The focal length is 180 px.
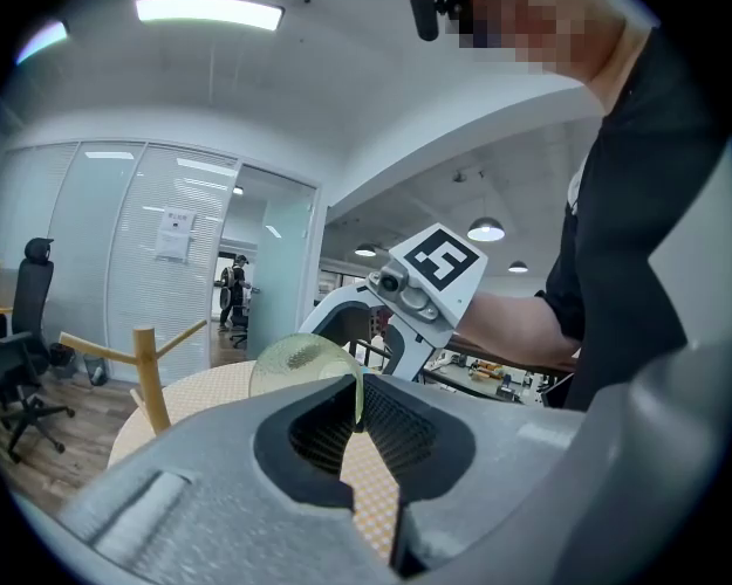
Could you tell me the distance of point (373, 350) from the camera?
125.4 centimetres

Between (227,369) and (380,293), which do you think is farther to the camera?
(227,369)

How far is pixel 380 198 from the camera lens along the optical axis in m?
3.289

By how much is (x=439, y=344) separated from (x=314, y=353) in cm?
10.4

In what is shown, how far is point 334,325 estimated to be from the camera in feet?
0.587

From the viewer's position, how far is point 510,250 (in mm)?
4052

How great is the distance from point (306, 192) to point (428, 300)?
2.287m

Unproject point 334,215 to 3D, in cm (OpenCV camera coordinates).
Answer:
(-41.9, -102.6, 222.2)

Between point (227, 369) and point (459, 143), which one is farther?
point (459, 143)

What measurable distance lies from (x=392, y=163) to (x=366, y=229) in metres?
3.638

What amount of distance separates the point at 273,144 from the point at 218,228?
3.743 ft

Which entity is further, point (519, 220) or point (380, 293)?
point (519, 220)

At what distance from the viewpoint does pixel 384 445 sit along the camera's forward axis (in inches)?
3.24

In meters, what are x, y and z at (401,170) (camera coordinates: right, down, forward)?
(0.288, -0.979, 1.234)

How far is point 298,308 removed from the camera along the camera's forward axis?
1896 mm

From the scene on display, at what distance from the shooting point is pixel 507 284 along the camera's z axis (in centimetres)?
459.0

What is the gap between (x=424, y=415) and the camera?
6.2 centimetres

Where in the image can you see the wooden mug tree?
(149, 372)
